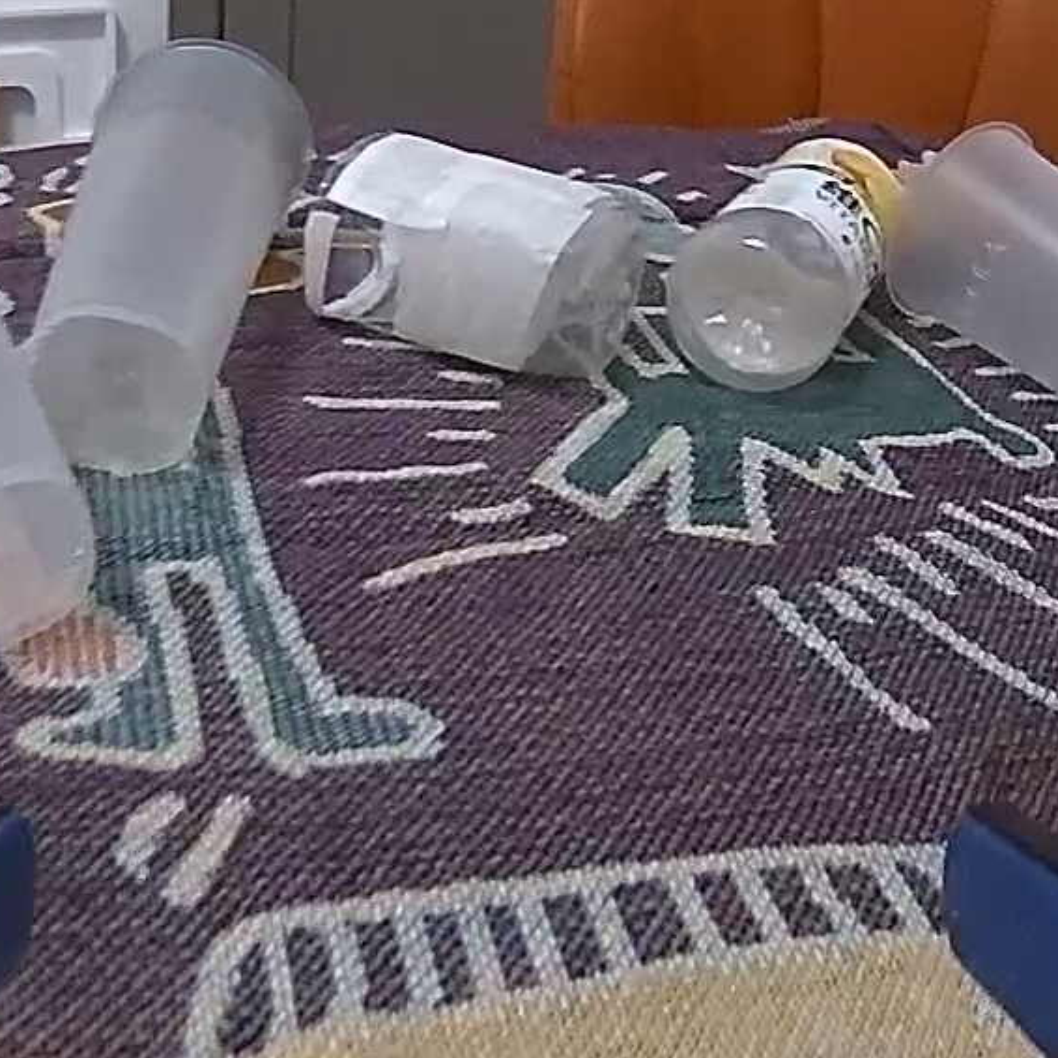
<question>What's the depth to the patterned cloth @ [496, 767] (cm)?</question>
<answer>Depth: 31.2 centimetres.</answer>
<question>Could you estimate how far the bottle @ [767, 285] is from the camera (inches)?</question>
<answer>The bottle @ [767, 285] sits about 18.0 inches away.</answer>
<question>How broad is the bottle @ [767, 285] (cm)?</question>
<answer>Roughly 5.9 centimetres.</answer>
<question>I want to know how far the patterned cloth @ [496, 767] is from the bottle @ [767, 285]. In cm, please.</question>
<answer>Roughly 21.6 centimetres in a straight line.</answer>
